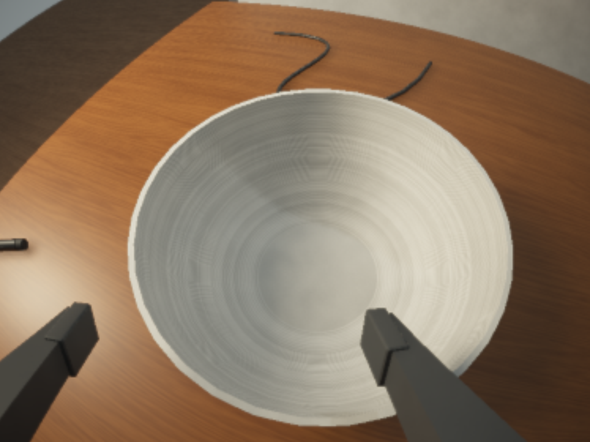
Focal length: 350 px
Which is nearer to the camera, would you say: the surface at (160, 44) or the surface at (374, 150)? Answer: surface at (374, 150)
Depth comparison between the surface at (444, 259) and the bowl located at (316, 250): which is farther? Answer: bowl located at (316, 250)
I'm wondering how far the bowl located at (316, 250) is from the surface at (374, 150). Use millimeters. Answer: 76
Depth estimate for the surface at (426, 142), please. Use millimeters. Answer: 197
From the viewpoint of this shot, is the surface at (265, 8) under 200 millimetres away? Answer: no
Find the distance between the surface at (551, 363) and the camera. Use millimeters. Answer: 174
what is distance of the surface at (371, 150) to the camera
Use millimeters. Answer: 224
